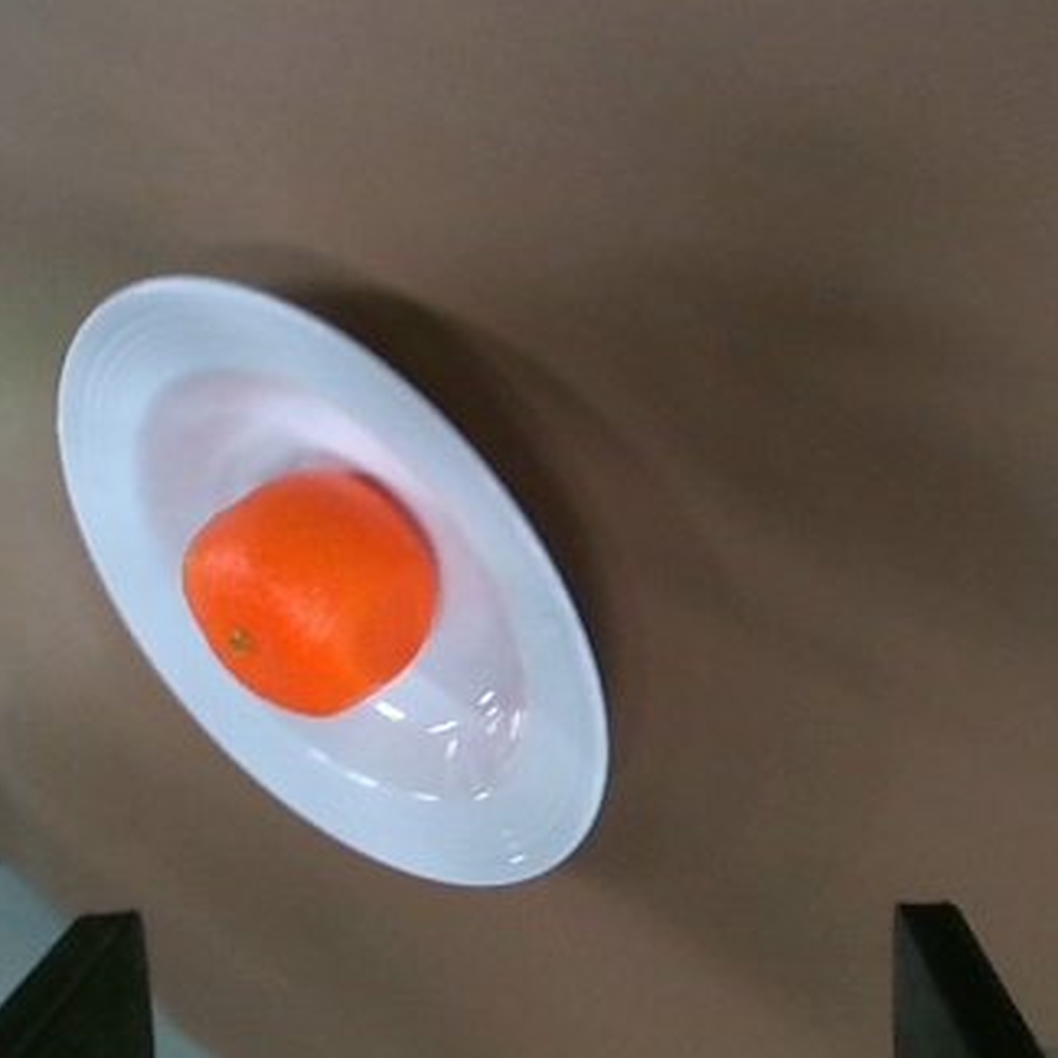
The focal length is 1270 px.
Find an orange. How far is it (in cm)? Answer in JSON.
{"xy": [308, 582], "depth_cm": 36.1}
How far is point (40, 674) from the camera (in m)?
0.63
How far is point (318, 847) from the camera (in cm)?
54.8
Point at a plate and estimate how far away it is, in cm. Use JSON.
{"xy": [204, 386], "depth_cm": 38.4}
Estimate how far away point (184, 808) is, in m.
0.61
